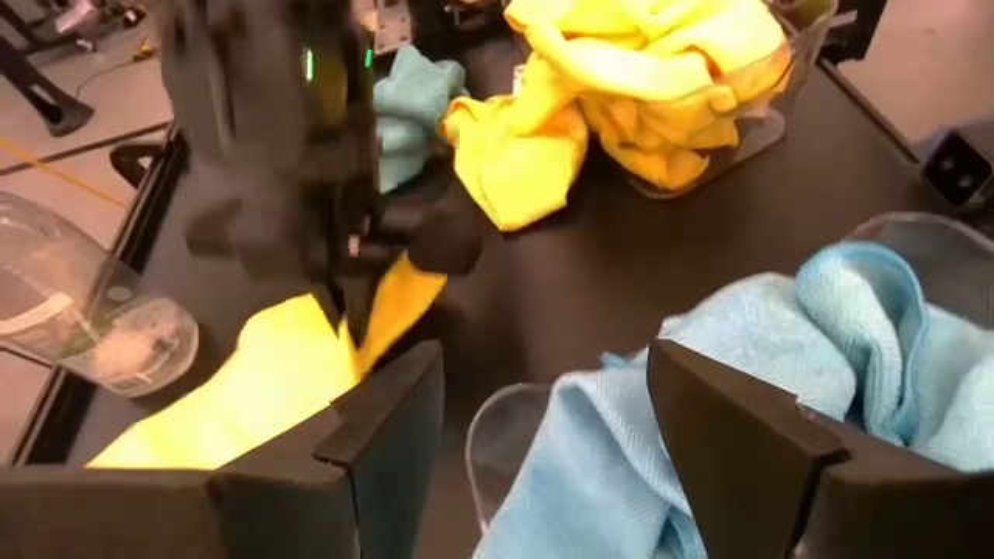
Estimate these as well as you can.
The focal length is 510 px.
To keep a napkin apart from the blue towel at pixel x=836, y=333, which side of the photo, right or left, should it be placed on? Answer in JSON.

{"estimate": "left"}

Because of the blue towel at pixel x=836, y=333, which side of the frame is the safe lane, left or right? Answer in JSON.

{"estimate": "left"}

